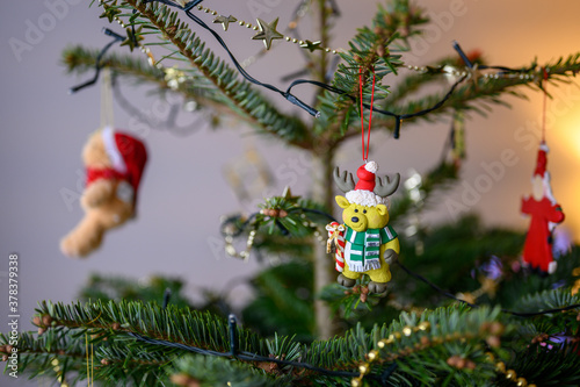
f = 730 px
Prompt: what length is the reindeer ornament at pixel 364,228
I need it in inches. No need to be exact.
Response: 3 inches

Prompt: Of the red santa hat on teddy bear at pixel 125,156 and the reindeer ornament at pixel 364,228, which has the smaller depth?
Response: the reindeer ornament

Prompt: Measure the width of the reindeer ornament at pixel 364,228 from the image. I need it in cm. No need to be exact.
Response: 4 centimeters

